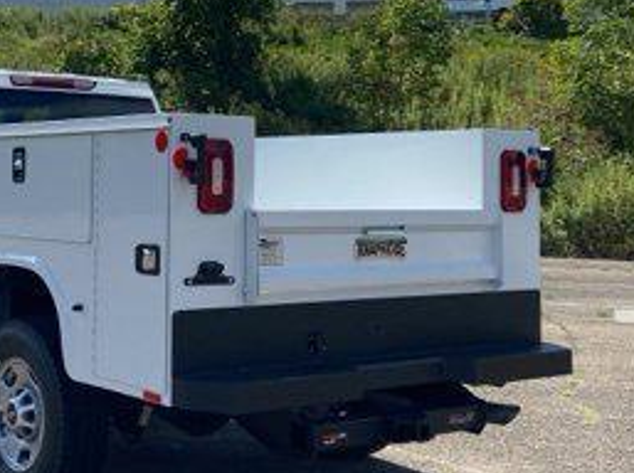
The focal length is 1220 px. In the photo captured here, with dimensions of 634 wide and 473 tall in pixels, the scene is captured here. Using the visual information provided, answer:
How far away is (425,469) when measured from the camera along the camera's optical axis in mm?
6701

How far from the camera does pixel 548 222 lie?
64.5 feet

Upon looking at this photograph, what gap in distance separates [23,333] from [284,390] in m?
1.35

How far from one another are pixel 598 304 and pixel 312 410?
30.1 ft

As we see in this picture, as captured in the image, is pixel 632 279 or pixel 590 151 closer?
pixel 632 279

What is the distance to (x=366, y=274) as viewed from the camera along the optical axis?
5.27 metres

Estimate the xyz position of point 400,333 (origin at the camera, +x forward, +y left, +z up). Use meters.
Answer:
(5.42, -0.35, -0.41)

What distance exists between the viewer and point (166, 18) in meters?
26.9

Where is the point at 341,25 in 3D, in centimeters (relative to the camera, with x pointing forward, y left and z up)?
(3464, -69, 597)

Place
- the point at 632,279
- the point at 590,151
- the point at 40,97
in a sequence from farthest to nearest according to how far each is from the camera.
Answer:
the point at 590,151, the point at 632,279, the point at 40,97

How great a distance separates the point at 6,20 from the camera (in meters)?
37.4

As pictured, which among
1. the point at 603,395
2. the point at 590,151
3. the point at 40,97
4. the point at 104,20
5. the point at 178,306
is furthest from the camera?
the point at 104,20

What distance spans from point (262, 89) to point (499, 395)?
20188mm

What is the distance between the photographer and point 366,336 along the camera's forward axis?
5.28 meters

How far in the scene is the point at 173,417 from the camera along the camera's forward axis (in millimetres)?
5204

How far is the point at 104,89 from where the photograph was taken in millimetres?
7663

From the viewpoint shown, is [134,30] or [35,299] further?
[134,30]

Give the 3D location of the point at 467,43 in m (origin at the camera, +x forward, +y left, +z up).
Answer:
(32.91, -3.94, 5.15)

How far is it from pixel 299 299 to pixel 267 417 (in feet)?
1.78

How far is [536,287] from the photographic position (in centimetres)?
600

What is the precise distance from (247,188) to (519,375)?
5.44 feet

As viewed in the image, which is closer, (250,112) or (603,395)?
(603,395)

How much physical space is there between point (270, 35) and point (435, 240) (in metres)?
23.2
